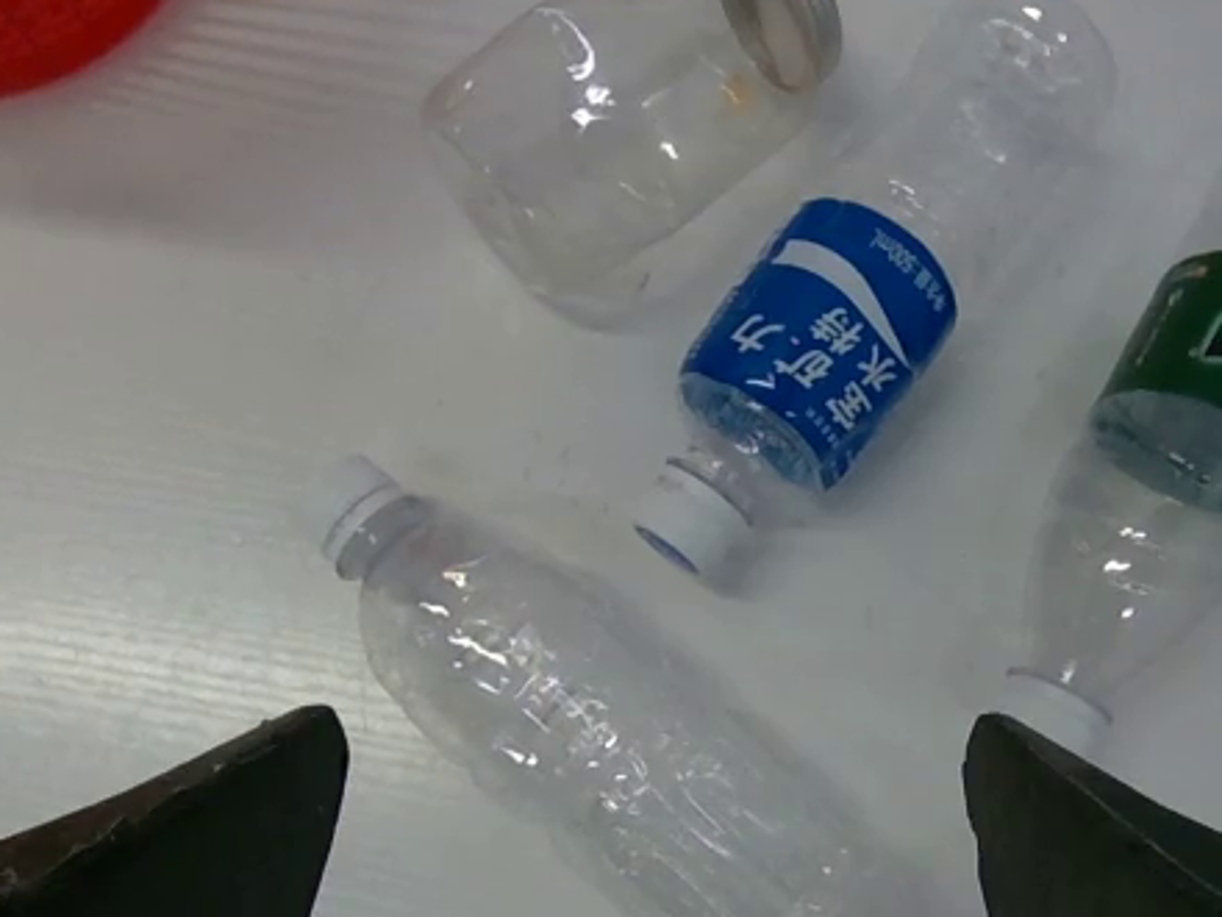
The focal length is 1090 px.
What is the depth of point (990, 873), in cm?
13.9
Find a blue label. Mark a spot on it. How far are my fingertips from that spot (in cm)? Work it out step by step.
Where the fingertips would meet: at (648, 738), depth ≈ 14.9 cm
Blue label: at (842, 315), depth ≈ 31.0 cm
Ahead = object depth − fingertip depth = 31.0 − 14.9 = 16.1 cm
Right of the fingertips ≈ 4.9 cm
Down from the fingertips ≈ -9.9 cm
Distance = √(ahead² + right² + down²) = √(16.1² + 4.9² + (-9.9)²) = 19.5 cm
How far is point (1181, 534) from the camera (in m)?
0.340
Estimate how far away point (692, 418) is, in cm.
35.3
